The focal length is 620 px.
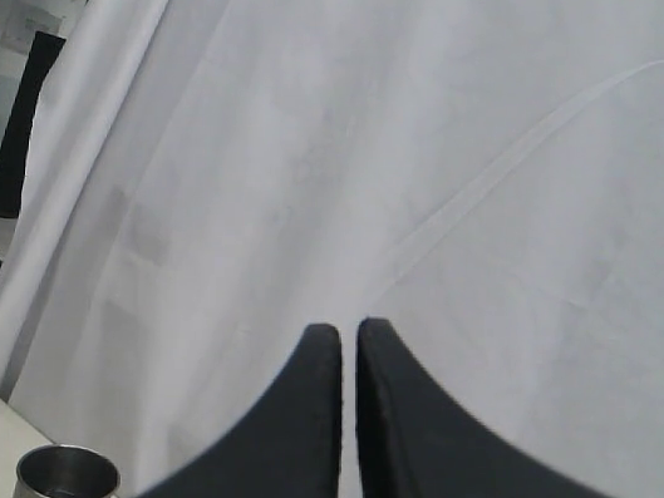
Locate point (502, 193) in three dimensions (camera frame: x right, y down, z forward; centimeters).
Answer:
(16.0, -5.2, 58.4)

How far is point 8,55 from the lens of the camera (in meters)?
5.05

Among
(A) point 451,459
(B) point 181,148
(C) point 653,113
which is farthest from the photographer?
(B) point 181,148

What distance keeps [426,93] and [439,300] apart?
0.21 m

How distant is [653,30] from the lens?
531 mm

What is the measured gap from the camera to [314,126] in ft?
2.29

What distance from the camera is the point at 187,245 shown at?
2.575 feet

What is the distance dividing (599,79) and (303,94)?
0.31 m

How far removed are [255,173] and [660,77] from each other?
0.43m

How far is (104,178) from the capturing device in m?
0.86

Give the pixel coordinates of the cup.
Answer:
[63, 494]

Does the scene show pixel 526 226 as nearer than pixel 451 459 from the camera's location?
No

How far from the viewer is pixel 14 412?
0.94m

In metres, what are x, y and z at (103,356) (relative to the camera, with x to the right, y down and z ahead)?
(-0.313, 0.147, 0.855)

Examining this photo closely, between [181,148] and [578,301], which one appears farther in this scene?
[181,148]

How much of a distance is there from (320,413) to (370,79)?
0.61m

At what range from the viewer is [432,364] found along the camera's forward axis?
610mm

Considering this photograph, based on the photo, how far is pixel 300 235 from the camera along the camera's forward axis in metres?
0.70
